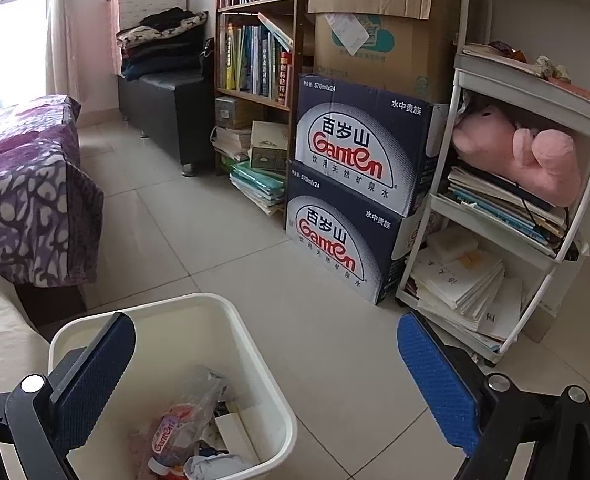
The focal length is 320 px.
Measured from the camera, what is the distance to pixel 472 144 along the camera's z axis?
496mm

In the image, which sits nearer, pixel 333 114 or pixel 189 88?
pixel 333 114

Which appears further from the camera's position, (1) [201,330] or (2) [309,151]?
(2) [309,151]

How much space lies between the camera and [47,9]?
1.343 metres

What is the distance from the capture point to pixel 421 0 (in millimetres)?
399

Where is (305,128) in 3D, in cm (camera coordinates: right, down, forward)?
(2.9, -27.5, 76.7)

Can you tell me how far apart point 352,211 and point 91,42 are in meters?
2.280

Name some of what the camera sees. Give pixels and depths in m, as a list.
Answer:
- white rack [531, 146]: 0.420 m
- wooden bookshelf [258, 30]: 0.867 m
- white plastic bin [268, 388]: 0.280 m
- crushed Ganten bottle [174, 430]: 0.349 m

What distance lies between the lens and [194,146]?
117.6 cm

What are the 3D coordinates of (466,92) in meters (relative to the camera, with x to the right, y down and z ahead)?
(0.324, -0.266, 0.493)

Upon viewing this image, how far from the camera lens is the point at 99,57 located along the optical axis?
176.3cm

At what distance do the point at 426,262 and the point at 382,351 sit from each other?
0.747 feet

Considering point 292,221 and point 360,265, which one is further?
point 292,221

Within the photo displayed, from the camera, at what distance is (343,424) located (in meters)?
0.497

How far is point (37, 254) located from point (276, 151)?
2.244 feet

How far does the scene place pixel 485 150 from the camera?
0.489 metres

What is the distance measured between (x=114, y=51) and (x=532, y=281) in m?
2.400

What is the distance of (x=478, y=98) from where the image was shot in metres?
0.519
